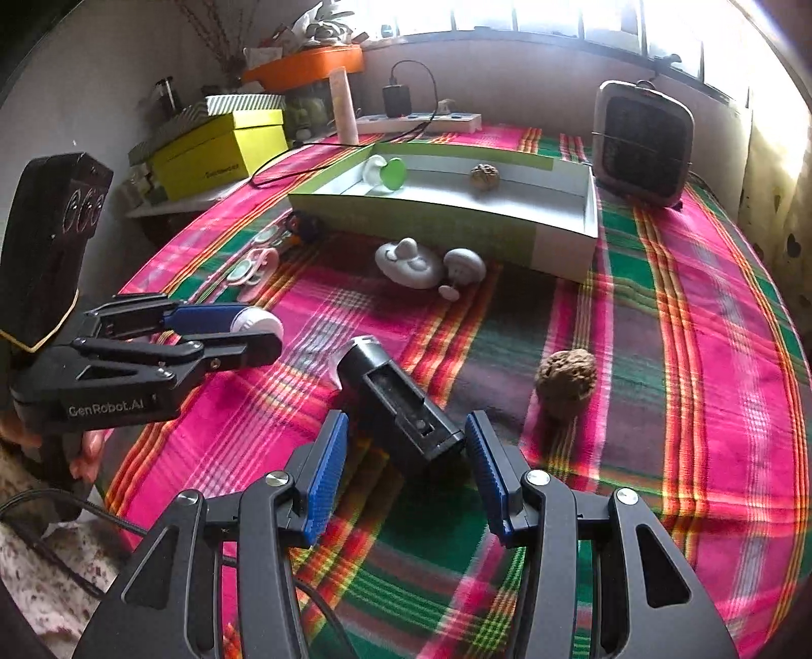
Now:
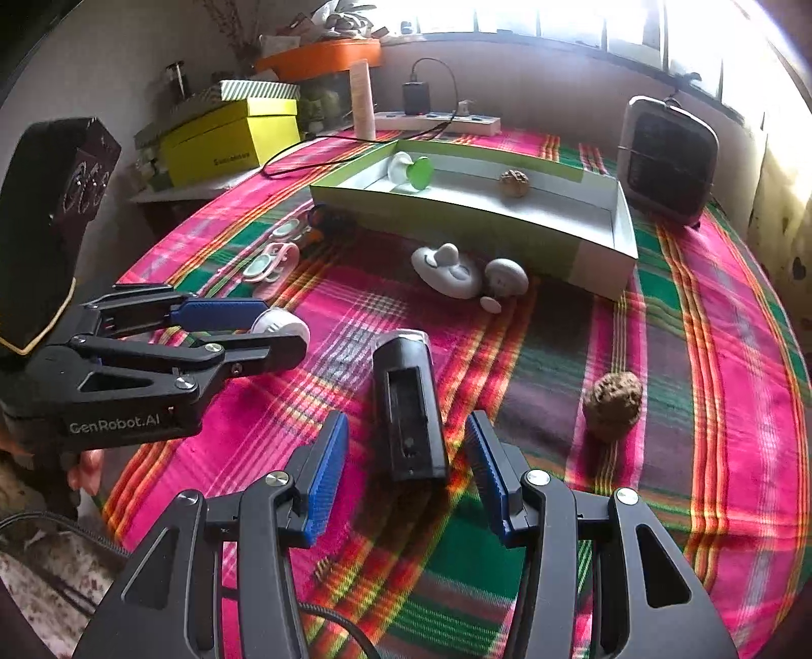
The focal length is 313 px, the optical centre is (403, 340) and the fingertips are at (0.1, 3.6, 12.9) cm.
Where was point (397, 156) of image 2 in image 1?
[372, 159]
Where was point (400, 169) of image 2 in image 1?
[374, 171]
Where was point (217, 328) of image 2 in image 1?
[206, 331]
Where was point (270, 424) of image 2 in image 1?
[248, 410]
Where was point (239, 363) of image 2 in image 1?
[218, 358]
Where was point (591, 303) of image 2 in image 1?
[554, 286]
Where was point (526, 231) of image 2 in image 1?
[492, 222]
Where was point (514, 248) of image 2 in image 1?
[480, 238]
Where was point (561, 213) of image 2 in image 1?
[531, 202]
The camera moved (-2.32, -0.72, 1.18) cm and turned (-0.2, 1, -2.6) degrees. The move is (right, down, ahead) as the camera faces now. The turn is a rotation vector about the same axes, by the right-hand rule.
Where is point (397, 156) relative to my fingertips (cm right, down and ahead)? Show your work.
In image 1: (372, 159)
Lens distortion: too large to triangulate
Depth ≈ 26.2 cm
Right of the camera ≈ -0.6 cm
Down from the camera ≈ -17.6 cm
Offset = (right, down, depth) - fingertips = (-0.6, -17.6, 26.2) - (0.1, 3.6, 12.9) = (-0.7, -21.2, 13.3) cm
Would the fingertips close on that exact spot? no
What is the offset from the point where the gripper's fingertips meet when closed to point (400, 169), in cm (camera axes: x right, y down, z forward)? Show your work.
In image 1: (374, 171)
Lens distortion: too large to triangulate
Depth ≈ 26.5 cm
Right of the camera ≈ -0.3 cm
Down from the camera ≈ -16.3 cm
Offset = (right, down, depth) - fingertips = (-0.3, -16.3, 26.5) - (0.1, 3.6, 12.9) = (-0.4, -19.9, 13.6) cm
Would the fingertips close on that exact spot? no
